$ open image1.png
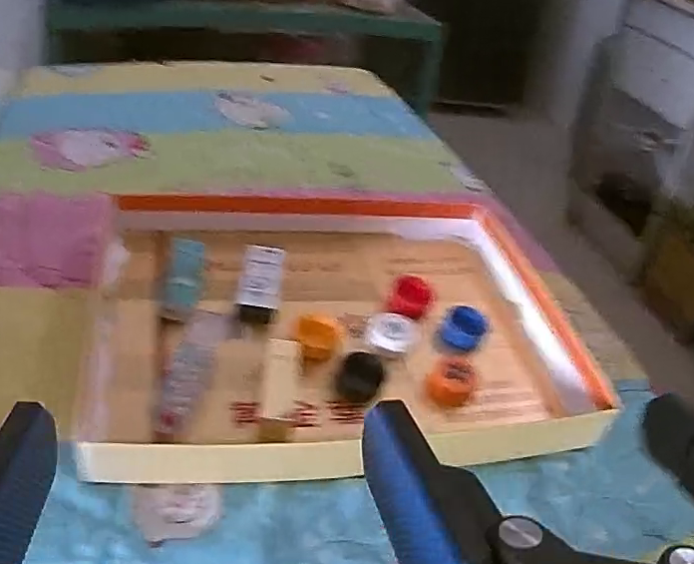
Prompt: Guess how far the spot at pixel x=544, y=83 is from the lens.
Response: The distance between the lens and the spot at pixel x=544, y=83 is 2450mm.

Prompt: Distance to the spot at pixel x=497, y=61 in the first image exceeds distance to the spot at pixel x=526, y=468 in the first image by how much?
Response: Behind the spot at pixel x=526, y=468 in the first image, at a greater camera distance, sits the spot at pixel x=497, y=61 in the first image, by 1993mm.

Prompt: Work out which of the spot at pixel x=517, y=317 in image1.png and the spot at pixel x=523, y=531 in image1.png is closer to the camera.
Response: Of the spot at pixel x=517, y=317 in image1.png and the spot at pixel x=523, y=531 in image1.png, the camera is closer to the spot at pixel x=523, y=531 in image1.png.

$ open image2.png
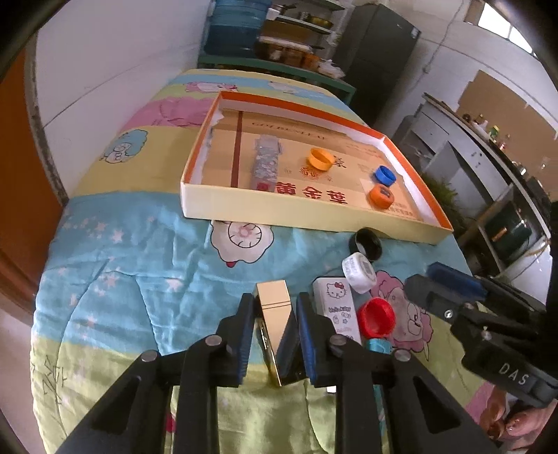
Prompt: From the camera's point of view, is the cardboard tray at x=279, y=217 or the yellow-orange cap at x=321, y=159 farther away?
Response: Comparing how far the yellow-orange cap at x=321, y=159 and the cardboard tray at x=279, y=217 are from the camera, the farther is the yellow-orange cap.

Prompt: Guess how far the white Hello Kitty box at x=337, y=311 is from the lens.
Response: From the lens, the white Hello Kitty box at x=337, y=311 is about 127mm away.

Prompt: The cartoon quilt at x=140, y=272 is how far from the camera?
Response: From where the picture was taken, the cartoon quilt at x=140, y=272 is about 115mm away.

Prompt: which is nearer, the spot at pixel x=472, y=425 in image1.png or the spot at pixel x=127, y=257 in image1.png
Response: In the depth comparison of the spot at pixel x=472, y=425 in image1.png and the spot at pixel x=127, y=257 in image1.png, the closer one is the spot at pixel x=472, y=425 in image1.png.

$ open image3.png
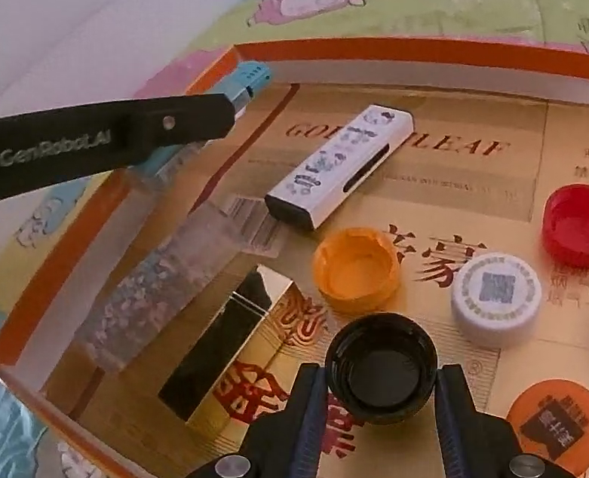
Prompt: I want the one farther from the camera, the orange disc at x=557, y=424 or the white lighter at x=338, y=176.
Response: Checking the orange disc at x=557, y=424 against the white lighter at x=338, y=176, the farther from the camera turns out to be the white lighter.

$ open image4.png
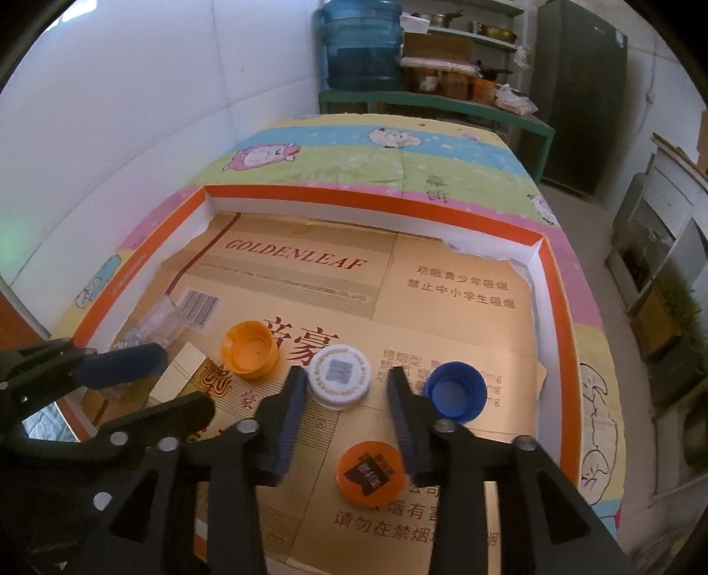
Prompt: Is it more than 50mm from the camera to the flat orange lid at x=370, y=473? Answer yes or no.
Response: Yes.

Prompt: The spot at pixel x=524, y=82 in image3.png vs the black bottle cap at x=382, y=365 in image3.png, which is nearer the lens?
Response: Comparing the spot at pixel x=524, y=82 in image3.png and the black bottle cap at x=382, y=365 in image3.png, the smaller distance from the camera belongs to the black bottle cap at x=382, y=365 in image3.png.

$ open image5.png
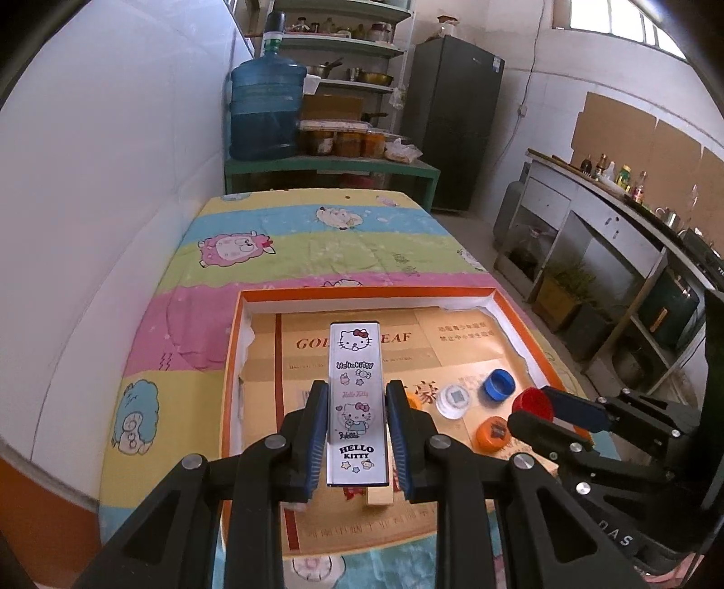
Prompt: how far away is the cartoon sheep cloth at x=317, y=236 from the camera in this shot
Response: The cartoon sheep cloth at x=317, y=236 is at a depth of 422mm.

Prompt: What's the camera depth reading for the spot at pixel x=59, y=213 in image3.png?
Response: The spot at pixel x=59, y=213 in image3.png sits 276mm from the camera.

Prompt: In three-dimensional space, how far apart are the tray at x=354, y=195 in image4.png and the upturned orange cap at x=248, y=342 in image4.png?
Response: A string stretched from the tray at x=354, y=195 in image4.png to the upturned orange cap at x=248, y=342 in image4.png would measure 126mm.

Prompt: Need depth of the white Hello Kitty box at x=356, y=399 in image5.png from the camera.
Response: Measured from the camera, the white Hello Kitty box at x=356, y=399 in image5.png is 115mm away.

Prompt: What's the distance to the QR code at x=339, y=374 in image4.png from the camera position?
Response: The z-distance from the camera to the QR code at x=339, y=374 in image4.png is 120mm.

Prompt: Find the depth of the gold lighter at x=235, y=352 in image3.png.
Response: The depth of the gold lighter at x=235, y=352 in image3.png is 145mm.

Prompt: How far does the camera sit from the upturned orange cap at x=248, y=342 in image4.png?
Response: The range from the camera to the upturned orange cap at x=248, y=342 in image4.png is 139mm.

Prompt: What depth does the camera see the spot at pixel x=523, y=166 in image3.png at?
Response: From where the picture was taken, the spot at pixel x=523, y=166 in image3.png is about 177mm away.

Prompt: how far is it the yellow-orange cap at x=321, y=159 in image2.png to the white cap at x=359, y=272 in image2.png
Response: The estimated distance from the white cap at x=359, y=272 in image2.png to the yellow-orange cap at x=321, y=159 in image2.png is 152mm.

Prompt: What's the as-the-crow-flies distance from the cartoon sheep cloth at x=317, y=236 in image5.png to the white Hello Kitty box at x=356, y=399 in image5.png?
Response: The straight-line distance between the cartoon sheep cloth at x=317, y=236 in image5.png and the white Hello Kitty box at x=356, y=399 in image5.png is 352mm.

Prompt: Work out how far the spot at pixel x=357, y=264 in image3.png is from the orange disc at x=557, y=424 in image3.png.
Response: Going straight from the spot at pixel x=357, y=264 in image3.png to the orange disc at x=557, y=424 in image3.png covers 89mm.

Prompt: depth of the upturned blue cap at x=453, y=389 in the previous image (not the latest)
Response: The camera's distance to the upturned blue cap at x=453, y=389 in the previous image (not the latest) comes out to 121mm.

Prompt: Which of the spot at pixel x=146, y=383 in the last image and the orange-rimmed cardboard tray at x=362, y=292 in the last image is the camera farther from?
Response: Measured from the camera, the farther of the spot at pixel x=146, y=383 in the last image and the orange-rimmed cardboard tray at x=362, y=292 in the last image is the orange-rimmed cardboard tray at x=362, y=292 in the last image.

